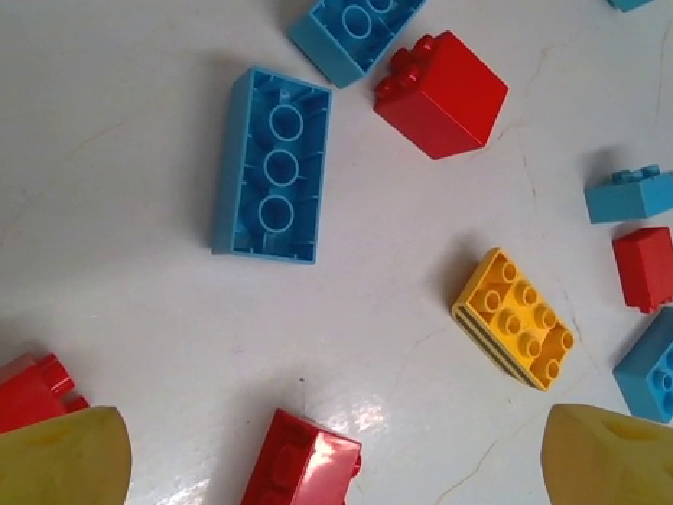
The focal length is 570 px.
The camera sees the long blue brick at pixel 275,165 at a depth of 19.9 cm.
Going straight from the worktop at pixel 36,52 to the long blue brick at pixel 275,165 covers 8.4 cm.
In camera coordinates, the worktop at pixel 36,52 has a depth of 17.5 cm.
